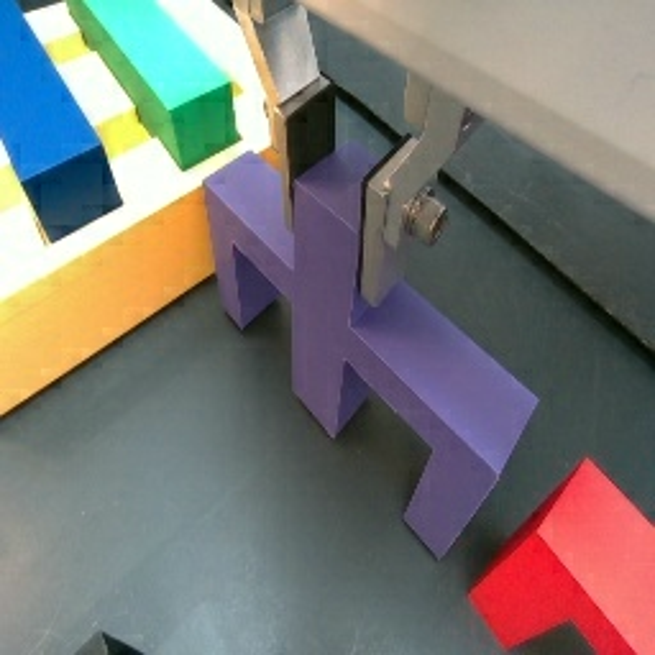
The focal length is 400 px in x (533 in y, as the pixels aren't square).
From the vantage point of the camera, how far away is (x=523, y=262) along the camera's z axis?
0.886ft

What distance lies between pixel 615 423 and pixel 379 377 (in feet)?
0.495

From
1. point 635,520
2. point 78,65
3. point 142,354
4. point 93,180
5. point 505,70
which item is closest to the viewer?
point 505,70

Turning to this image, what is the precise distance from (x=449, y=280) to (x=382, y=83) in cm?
15.0

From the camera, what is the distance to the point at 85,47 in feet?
1.002

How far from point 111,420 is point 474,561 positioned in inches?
7.35

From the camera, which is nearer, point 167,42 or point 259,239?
point 259,239

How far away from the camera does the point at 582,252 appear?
0.247m

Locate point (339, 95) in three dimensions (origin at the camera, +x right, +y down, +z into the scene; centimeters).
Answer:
(1.7, -15.9, 36.4)

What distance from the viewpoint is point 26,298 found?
0.598 ft

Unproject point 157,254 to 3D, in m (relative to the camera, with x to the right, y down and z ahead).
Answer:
(-0.089, -0.030, 0.218)

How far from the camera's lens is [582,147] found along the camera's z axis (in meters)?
0.063

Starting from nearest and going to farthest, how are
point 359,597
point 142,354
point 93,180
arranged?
point 359,597 < point 93,180 < point 142,354

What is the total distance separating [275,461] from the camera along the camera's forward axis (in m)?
0.199

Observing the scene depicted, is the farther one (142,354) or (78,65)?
(78,65)

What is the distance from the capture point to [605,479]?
0.128m

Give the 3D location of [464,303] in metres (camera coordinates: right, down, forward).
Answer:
(0.091, -0.011, 0.251)

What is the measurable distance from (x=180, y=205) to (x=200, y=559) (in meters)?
0.133

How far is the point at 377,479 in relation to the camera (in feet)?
0.645

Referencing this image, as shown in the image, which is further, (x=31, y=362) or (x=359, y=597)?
(x=31, y=362)

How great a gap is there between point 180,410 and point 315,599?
0.099 m

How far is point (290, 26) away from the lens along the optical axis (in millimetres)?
127

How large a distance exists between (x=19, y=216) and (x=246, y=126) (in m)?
0.126
